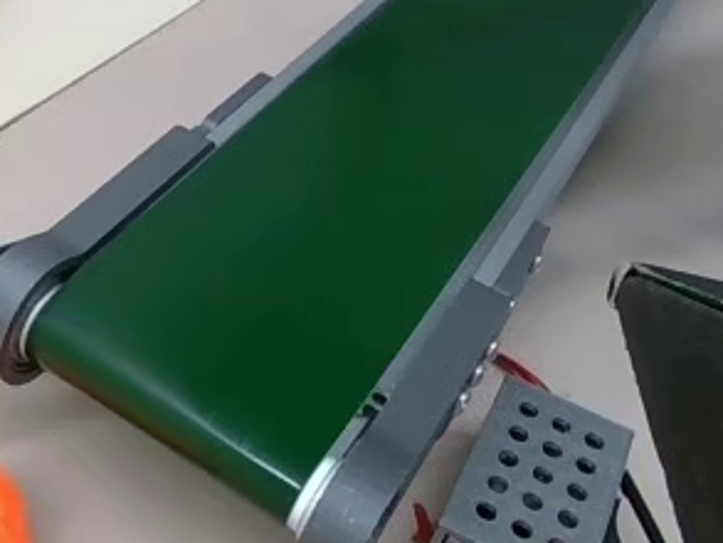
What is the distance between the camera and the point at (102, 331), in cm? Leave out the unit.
22.1

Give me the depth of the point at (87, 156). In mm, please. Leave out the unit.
368

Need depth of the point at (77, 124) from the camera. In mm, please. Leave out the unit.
381

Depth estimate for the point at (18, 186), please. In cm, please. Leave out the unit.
34.8

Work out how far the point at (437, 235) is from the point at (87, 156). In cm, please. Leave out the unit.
16.8

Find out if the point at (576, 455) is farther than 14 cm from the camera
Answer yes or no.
Yes

